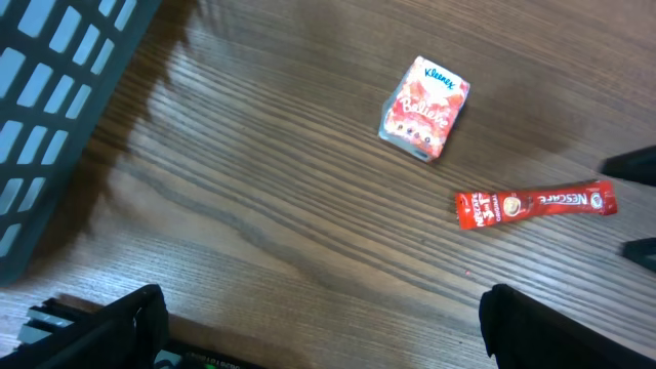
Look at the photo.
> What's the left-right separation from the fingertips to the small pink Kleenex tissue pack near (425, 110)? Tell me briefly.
Estimate: 81 millimeters right.
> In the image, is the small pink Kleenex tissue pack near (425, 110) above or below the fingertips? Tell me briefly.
In the image, the small pink Kleenex tissue pack near (425, 110) is above the fingertips.
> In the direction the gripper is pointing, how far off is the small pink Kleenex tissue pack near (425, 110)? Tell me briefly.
Approx. 207 millimeters.
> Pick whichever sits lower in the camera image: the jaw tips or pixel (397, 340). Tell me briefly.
In the camera image, pixel (397, 340) appears lower than the jaw tips.
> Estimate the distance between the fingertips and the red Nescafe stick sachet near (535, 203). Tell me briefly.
Looks like 276 millimeters.
